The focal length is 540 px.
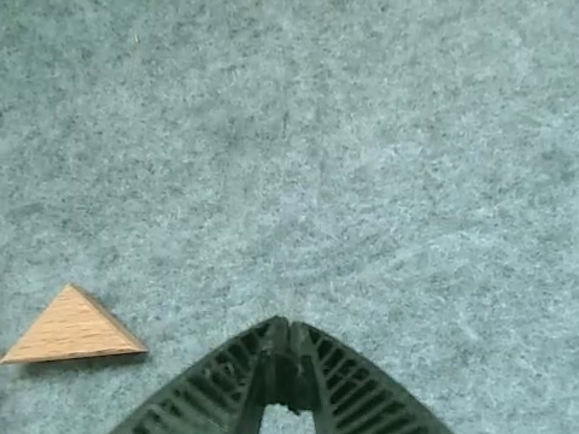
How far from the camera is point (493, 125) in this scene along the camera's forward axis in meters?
0.186

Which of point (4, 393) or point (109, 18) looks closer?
point (4, 393)

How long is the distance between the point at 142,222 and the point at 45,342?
5.0 cm

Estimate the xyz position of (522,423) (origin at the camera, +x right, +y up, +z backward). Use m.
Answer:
(0.071, -0.063, -0.160)

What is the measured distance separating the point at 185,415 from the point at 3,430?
12.9 cm

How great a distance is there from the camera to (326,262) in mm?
184

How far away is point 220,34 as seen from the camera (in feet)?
0.705

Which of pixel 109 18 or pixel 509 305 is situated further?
pixel 109 18

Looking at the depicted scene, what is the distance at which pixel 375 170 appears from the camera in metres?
0.189

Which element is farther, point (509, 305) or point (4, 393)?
point (4, 393)

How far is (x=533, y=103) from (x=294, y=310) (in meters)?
0.109

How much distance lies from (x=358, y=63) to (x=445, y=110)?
0.037m

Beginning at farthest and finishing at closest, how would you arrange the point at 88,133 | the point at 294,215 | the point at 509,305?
the point at 88,133, the point at 294,215, the point at 509,305

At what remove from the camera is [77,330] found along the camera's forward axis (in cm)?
18.2

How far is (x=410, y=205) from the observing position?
0.184 meters

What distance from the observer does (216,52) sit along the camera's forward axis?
213 millimetres

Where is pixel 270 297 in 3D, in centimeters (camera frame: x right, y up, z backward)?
(-0.6, -2.7, -18.4)

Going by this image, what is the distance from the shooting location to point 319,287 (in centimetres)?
18.2

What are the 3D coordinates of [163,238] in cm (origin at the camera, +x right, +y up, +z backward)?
(-4.4, -0.8, -19.6)

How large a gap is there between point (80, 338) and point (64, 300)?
0.014 meters

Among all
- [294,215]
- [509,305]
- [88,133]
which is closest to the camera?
[509,305]

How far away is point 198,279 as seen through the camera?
0.190 m

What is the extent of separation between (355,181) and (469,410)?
8.3cm
